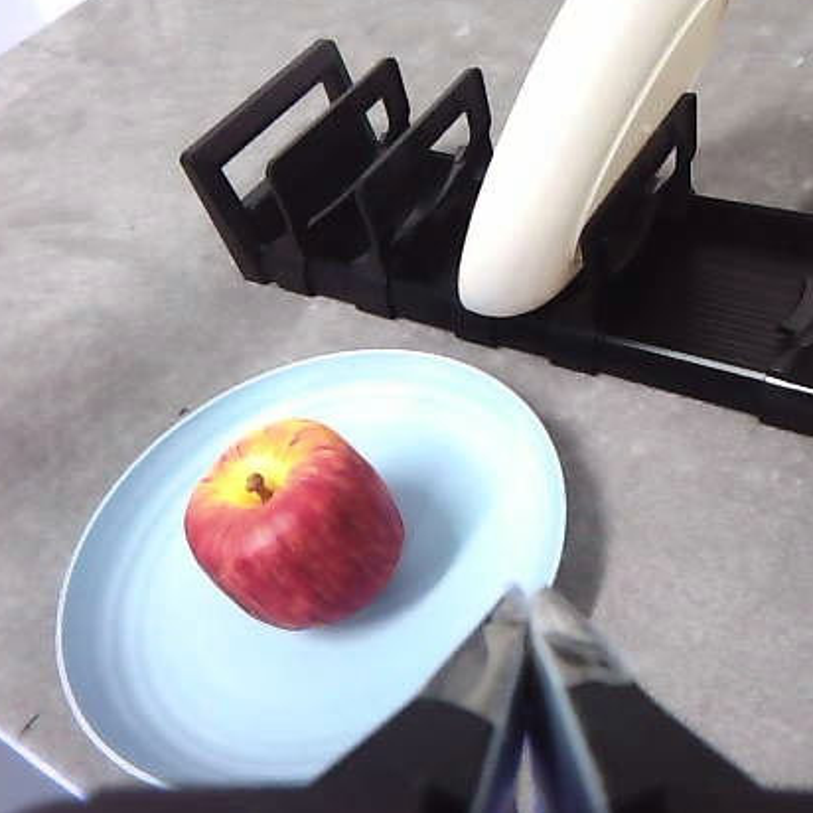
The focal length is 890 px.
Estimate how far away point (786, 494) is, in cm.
34.1
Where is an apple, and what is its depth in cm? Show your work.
Location: (291, 519)
Edges: (222, 453), (370, 601)
Size in the image = sqrt((370 - 222)^2 + (601 - 453)^2) = 209 px
Physical size: about 7.3 cm
Distance from the camera = focal length * physical size / size in the image = 890 * 7.3 / 209 = 31.1 cm
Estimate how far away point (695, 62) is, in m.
0.364
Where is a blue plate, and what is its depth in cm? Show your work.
Location: (194, 693)
Edges: (88, 732), (502, 387)
Size in the image = sqrt((502 - 88)^2 + (732 - 387)^2) = 539 px
Physical size: about 19.6 cm
Distance from the camera = focal length * physical size / size in the image = 890 * 19.6 / 539 = 32.4 cm
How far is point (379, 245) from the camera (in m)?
0.424
